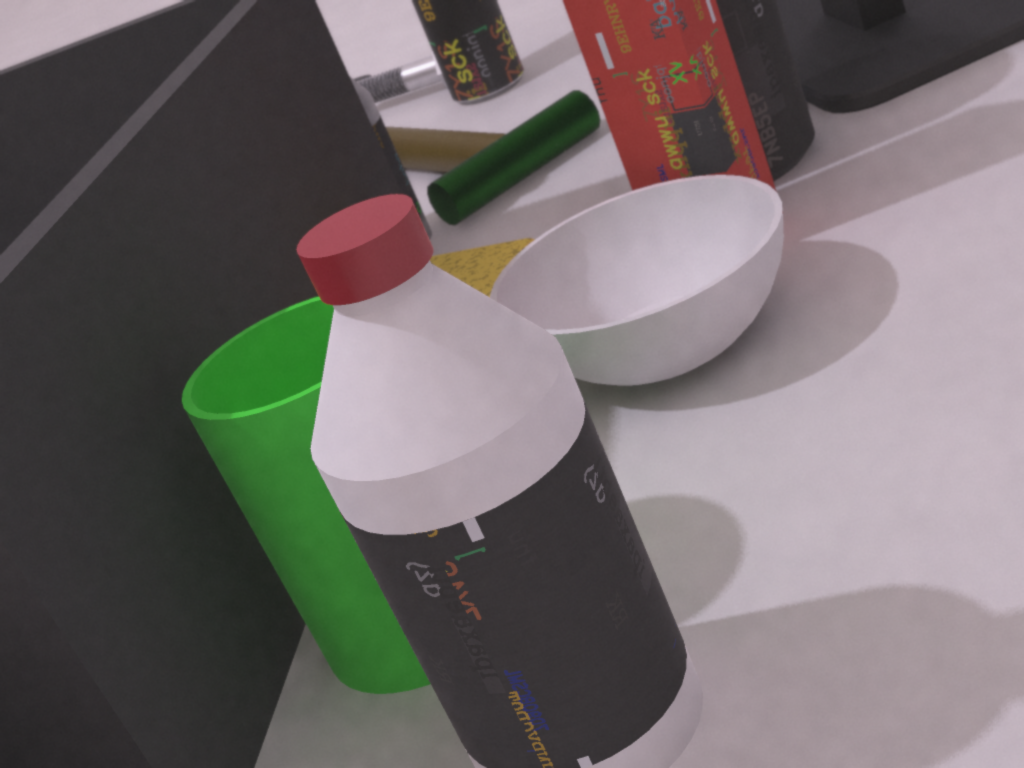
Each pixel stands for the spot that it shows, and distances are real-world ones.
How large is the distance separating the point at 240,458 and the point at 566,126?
1.461ft

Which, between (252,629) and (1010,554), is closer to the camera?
(1010,554)

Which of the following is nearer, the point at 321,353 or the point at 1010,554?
the point at 1010,554

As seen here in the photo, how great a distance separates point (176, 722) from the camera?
16.83 inches

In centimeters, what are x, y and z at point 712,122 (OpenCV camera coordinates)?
(8.3, -10.9, 60.9)

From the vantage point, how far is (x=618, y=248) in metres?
0.631

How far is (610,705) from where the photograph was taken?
0.379 meters

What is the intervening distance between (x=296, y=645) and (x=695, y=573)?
0.476ft

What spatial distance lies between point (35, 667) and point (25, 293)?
0.104 metres

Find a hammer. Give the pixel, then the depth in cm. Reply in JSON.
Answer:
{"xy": [492, 154], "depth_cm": 80.9}

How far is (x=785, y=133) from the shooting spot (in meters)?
0.687

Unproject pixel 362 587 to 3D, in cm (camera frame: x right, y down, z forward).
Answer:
(-4.6, 6.2, 44.7)

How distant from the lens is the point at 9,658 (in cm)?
39.5

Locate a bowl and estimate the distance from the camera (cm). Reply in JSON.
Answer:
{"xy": [649, 272], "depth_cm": 62.8}

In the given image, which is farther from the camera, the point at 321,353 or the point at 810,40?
the point at 810,40

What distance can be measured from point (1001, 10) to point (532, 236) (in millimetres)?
265

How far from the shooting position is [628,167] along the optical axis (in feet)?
2.095

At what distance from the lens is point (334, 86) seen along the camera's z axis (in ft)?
2.286

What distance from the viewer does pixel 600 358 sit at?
0.541 m
